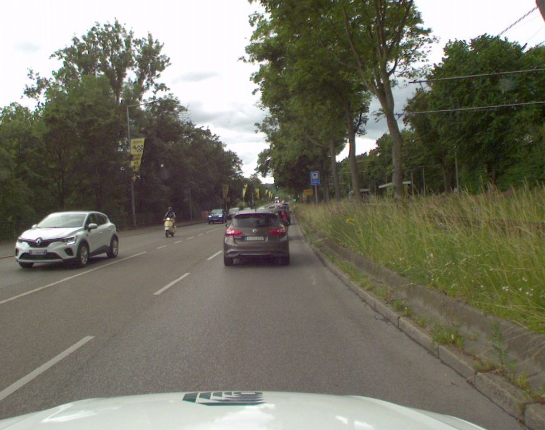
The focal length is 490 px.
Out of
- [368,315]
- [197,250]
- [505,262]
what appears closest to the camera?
[505,262]

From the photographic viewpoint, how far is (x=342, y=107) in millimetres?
23543

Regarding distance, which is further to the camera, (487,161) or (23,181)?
(487,161)

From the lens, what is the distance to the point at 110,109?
4306 cm

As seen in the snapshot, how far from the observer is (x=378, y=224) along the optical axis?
38.0ft

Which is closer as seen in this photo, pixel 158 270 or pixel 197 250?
pixel 158 270

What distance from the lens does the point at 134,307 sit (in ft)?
24.8

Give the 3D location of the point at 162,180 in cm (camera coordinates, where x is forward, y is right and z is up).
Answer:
(5168, -1207, 373)

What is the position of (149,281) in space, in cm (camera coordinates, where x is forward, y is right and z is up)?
(1013, -262, -140)

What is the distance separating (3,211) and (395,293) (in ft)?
86.3

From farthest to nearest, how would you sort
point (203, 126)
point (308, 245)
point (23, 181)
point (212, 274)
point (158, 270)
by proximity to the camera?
point (203, 126) > point (23, 181) > point (308, 245) > point (158, 270) > point (212, 274)

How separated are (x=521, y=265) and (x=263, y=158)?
57282 mm

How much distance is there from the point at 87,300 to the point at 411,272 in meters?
5.26

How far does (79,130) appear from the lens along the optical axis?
36874mm

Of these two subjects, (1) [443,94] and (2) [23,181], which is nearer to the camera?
(2) [23,181]

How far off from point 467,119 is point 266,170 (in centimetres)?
2759

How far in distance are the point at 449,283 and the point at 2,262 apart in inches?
515

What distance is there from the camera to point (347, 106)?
877 inches

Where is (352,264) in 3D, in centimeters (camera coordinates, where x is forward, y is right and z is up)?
(963, 148, -93)

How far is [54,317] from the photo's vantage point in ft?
22.2

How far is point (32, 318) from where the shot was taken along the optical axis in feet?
21.8

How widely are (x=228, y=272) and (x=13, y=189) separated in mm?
21435

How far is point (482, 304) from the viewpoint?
5266 millimetres
